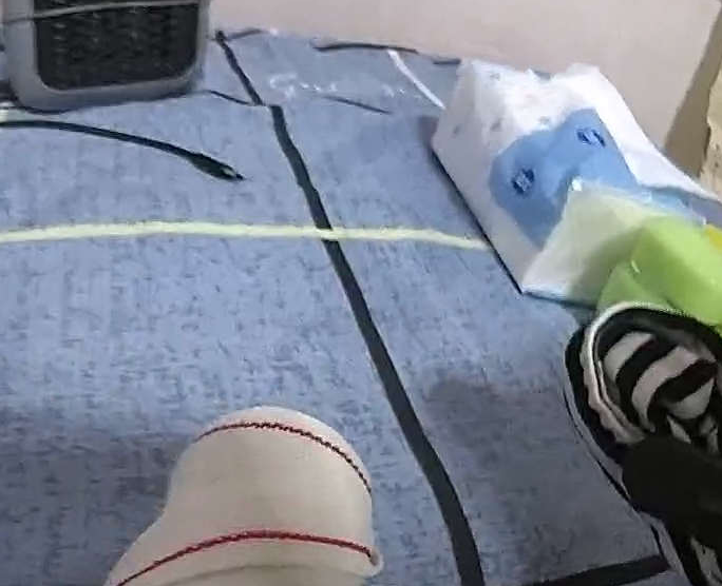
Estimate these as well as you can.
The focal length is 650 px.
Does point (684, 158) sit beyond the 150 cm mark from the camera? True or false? false
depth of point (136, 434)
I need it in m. 0.165 m
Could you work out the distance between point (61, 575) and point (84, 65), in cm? 28.3 cm
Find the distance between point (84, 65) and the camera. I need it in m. 0.317 m
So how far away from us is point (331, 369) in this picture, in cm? 20.7 cm
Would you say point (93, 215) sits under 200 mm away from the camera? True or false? false
